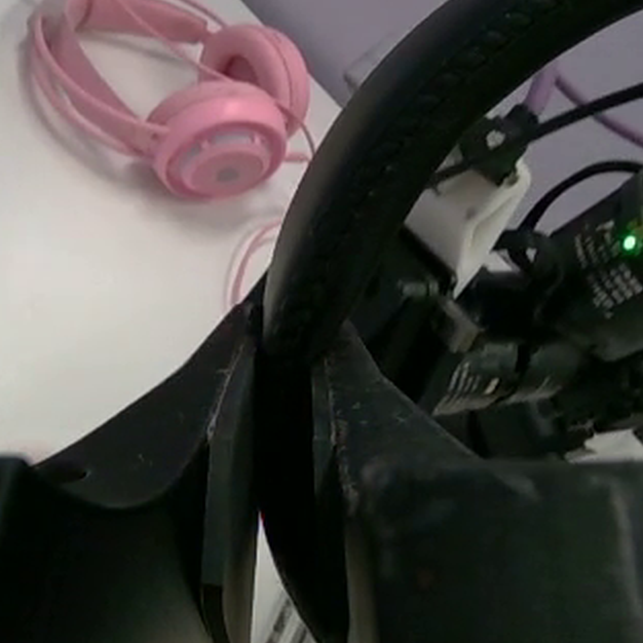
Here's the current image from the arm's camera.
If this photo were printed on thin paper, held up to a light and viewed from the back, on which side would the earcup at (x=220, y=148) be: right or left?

right

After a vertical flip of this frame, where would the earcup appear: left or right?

left

